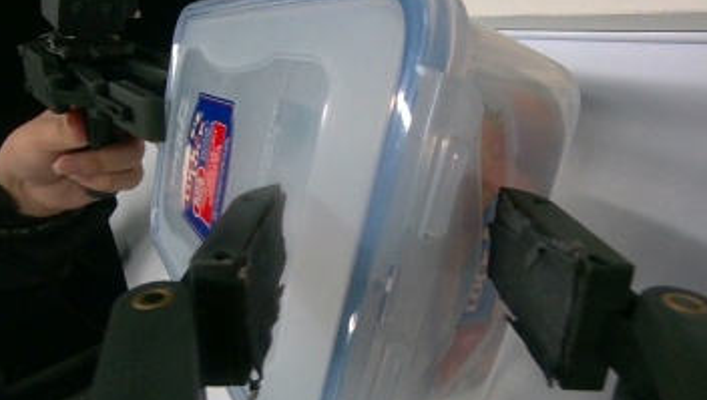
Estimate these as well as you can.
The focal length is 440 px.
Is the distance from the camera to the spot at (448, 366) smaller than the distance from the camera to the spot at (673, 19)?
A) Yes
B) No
A) Yes
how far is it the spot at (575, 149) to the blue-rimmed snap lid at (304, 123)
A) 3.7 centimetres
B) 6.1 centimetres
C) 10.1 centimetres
C) 10.1 centimetres
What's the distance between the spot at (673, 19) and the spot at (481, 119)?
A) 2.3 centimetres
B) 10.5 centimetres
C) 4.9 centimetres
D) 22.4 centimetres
B) 10.5 centimetres
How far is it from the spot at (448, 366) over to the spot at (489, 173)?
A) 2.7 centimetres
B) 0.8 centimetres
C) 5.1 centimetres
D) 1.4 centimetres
C) 5.1 centimetres
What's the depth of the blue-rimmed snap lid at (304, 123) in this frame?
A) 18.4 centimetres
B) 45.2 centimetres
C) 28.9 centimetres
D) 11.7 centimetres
D) 11.7 centimetres
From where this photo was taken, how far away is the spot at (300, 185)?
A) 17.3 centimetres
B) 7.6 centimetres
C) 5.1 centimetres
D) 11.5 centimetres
D) 11.5 centimetres
